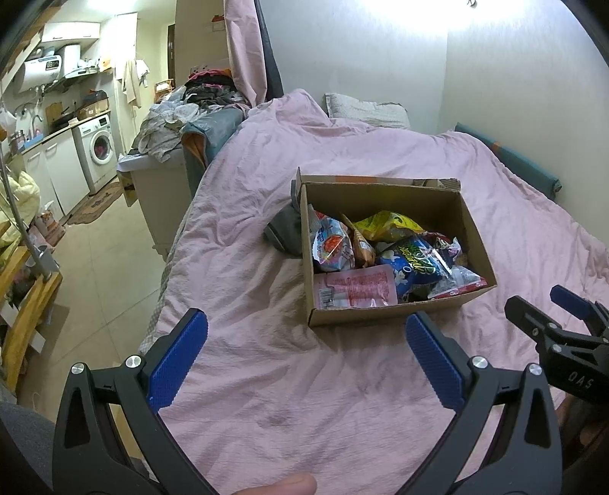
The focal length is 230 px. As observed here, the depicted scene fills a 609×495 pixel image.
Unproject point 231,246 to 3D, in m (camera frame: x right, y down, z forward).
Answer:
(-0.138, 0.003, 0.424)

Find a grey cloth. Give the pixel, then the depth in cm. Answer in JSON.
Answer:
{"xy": [284, 229], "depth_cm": 43.0}

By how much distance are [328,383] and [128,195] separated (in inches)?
40.67

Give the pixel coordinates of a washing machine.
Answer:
[100, 147]

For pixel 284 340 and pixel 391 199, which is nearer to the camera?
pixel 284 340

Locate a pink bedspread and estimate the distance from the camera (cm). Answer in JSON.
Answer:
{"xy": [286, 381], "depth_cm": 24.4}

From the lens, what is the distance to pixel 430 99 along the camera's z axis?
1.433m

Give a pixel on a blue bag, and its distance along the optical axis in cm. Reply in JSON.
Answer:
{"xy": [415, 263], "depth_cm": 29.1}

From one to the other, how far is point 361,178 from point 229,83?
0.825 meters

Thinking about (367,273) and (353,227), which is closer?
(367,273)

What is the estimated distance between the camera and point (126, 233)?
4.058 ft

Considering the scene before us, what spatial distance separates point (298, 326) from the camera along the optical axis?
1.005 ft

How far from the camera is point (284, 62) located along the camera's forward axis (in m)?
1.258

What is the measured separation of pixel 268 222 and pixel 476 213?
0.578m

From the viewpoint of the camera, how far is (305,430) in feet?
0.640

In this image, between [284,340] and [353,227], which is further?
[353,227]

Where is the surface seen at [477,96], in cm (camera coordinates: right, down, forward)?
(118.6, -102.9, 104.5)

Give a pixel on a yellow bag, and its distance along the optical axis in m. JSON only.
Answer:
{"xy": [388, 225], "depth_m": 0.312}

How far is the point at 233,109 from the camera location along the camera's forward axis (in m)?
0.773

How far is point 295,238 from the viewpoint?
416 mm

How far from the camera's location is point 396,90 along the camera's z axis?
140.9 centimetres

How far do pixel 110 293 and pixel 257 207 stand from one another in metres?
1.028

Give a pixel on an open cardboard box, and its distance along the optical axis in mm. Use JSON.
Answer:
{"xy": [385, 314], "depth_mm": 277}
